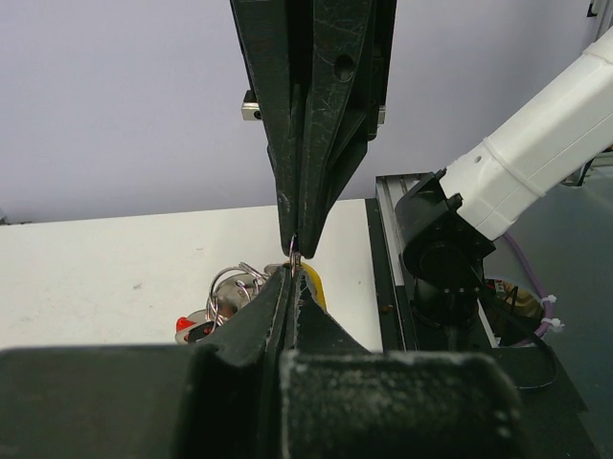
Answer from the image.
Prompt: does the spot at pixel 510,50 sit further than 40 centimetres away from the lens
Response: yep

